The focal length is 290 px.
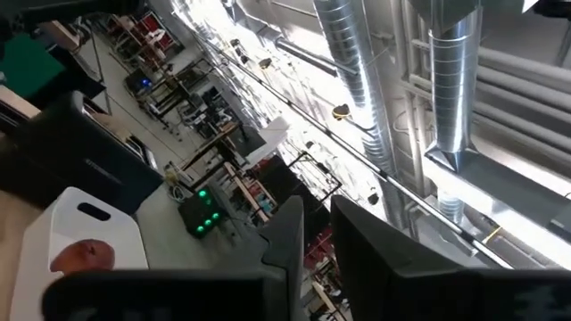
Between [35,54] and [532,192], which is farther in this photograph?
[532,192]

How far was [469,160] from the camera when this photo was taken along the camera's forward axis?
2.41 metres

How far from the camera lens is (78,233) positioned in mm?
470

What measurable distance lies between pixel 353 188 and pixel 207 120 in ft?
8.28

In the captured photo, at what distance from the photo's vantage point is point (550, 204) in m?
2.00

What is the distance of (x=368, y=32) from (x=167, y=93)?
3.10 meters

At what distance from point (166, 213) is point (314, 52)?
9.174 ft

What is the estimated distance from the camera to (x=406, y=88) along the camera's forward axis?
9.085ft

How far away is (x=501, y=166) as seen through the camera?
227.7 cm

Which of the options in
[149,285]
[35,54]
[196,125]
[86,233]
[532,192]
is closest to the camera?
[149,285]

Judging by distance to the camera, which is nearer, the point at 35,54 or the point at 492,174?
the point at 35,54

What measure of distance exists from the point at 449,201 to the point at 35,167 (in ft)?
10.19

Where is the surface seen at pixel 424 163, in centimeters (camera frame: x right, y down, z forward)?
(134.1, 5.7, 275.8)

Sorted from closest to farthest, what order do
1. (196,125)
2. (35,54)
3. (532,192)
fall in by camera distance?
(35,54) → (532,192) → (196,125)

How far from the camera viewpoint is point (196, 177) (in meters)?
3.73

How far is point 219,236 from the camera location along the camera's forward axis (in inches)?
144.41

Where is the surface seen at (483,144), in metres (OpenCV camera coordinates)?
(1.743, -0.119, 2.515)

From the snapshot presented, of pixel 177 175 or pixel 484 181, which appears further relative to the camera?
pixel 177 175

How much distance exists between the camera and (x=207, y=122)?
15.223 ft

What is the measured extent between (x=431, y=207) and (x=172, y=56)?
4.12 metres

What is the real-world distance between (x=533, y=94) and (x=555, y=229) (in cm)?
91.7

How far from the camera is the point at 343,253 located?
8.5 cm

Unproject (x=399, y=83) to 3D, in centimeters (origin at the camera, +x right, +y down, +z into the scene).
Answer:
(113.3, -72.8, 283.4)
